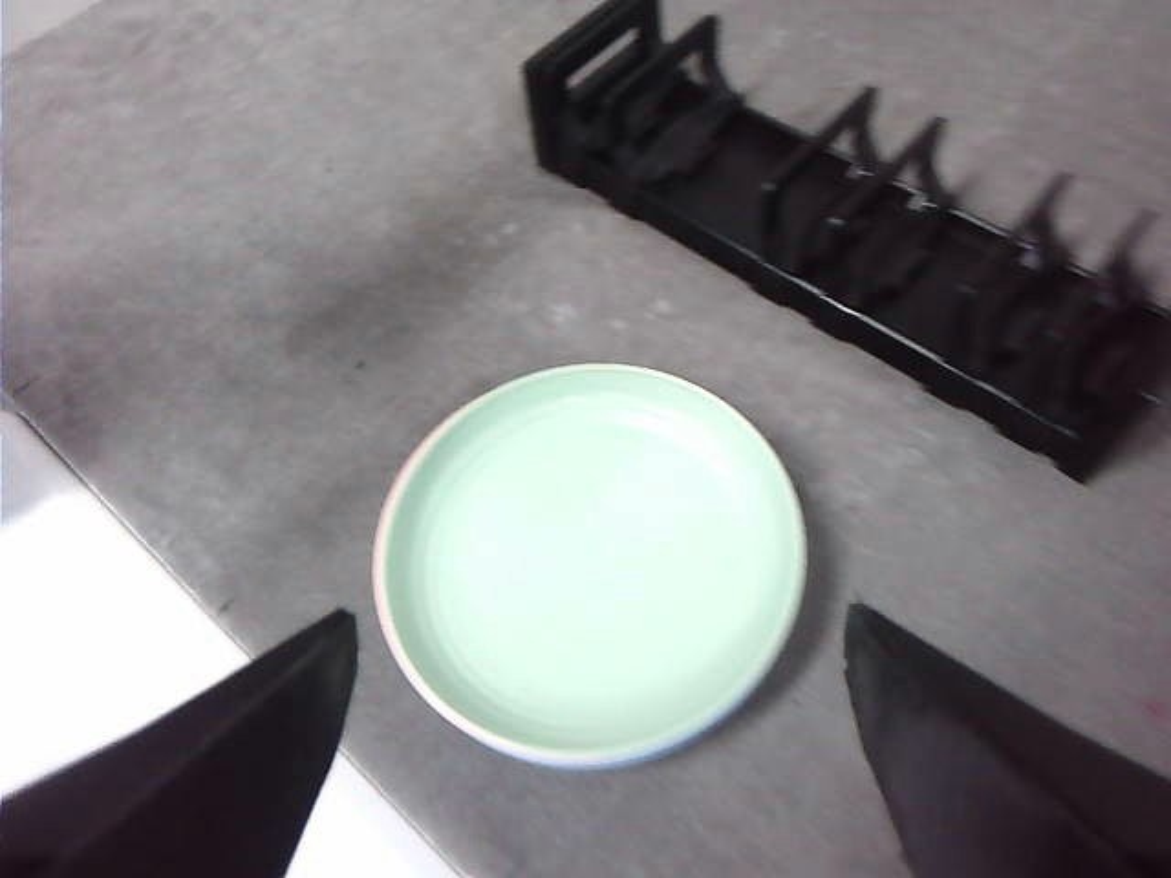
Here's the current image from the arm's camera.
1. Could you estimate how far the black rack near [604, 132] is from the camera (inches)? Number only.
20.4
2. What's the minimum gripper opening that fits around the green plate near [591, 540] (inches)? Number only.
8.0
